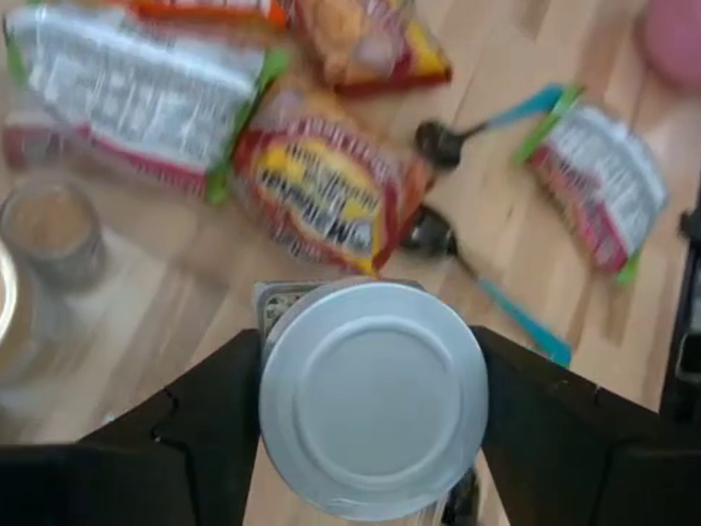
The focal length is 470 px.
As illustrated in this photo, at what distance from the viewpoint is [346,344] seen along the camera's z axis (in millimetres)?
89

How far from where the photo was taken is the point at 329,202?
0.900 ft

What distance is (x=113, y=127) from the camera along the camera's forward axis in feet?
0.792

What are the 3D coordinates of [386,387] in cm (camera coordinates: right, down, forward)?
(0.7, 2.4, 8.9)

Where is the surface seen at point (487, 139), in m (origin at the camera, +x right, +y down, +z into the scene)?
(0.112, -0.102, 0.397)

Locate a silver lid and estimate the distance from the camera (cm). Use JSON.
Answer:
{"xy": [371, 398], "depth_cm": 8.9}

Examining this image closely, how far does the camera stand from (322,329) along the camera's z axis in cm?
8.8

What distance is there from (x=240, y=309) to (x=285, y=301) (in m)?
0.181

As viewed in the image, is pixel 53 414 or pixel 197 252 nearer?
pixel 53 414

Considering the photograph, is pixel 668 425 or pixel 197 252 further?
pixel 197 252

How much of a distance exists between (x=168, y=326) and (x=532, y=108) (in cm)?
35.5

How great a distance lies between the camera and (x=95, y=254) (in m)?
0.257

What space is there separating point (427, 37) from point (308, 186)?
0.161 meters

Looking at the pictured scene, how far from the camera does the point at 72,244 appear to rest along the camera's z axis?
8.17 inches

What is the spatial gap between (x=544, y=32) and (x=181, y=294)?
16.16 inches

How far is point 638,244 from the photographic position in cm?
40.5

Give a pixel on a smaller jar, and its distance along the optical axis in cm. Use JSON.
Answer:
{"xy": [50, 224], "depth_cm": 20.4}

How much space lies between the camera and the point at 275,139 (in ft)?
0.904
